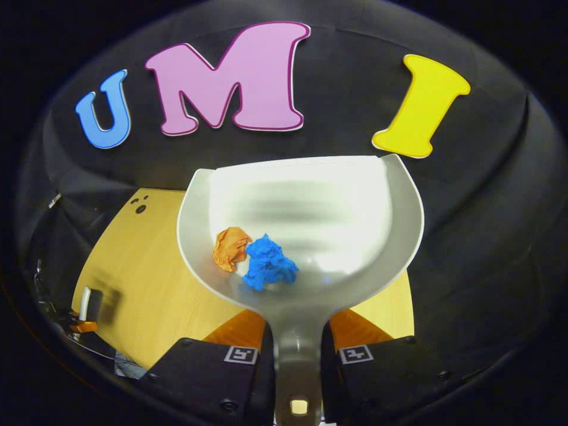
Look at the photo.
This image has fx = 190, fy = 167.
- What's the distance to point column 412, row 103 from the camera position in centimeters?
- 23.9 cm
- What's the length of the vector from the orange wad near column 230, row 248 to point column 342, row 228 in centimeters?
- 9.3 cm
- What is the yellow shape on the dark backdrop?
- A letter I.
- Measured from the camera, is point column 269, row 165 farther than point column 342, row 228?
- yes
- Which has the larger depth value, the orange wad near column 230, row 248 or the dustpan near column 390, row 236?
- the orange wad
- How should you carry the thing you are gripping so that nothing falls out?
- Keep it level and move slowly.
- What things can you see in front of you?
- I see a pale dustpan holding crumpled orange and blue wads, a wooden surface, and colorful letters on a black cloth backdrop.
